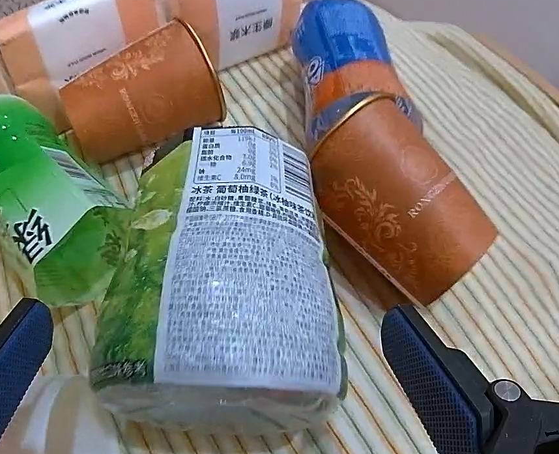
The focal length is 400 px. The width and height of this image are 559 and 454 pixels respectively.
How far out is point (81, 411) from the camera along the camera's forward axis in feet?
0.491

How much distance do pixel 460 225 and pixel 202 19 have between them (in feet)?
0.666

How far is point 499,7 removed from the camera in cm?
71.0

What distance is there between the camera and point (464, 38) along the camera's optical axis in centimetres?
36.2

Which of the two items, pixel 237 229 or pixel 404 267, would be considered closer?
pixel 237 229

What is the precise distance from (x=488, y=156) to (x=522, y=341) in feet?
0.435

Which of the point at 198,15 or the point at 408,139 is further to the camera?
the point at 198,15

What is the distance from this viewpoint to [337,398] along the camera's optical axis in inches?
4.46

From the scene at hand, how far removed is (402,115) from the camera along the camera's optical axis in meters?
0.180

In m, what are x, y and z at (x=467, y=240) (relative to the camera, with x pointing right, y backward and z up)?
(0.080, -0.157, -0.007)

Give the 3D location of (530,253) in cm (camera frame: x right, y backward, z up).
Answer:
(15.7, -21.4, -2.1)

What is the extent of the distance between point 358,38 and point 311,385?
19.5cm

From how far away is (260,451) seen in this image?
0.154 meters

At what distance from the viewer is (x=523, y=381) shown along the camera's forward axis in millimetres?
174

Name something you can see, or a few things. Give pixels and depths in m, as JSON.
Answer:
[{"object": "big green-tea bottle", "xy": [236, 275], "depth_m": 0.109}, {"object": "blue-orange soda bottle", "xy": [346, 53], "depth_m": 0.211}, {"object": "small green bottle", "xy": [34, 190], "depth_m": 0.149}]

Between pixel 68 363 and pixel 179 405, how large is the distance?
0.296 ft

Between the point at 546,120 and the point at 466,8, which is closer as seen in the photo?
the point at 546,120

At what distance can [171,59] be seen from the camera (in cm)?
19.9
